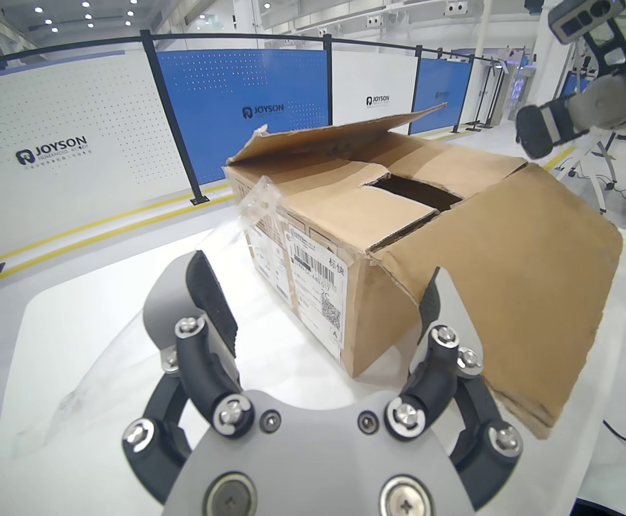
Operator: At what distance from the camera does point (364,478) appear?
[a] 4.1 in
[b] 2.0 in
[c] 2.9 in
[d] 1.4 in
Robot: b
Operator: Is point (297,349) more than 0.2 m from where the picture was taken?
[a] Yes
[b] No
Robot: a
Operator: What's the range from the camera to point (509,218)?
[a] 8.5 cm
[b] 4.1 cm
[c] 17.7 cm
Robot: c
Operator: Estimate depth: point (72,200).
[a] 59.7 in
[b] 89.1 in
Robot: a
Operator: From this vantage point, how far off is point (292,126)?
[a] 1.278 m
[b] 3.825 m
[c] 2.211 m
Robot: c
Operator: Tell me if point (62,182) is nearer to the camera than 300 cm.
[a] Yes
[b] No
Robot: a
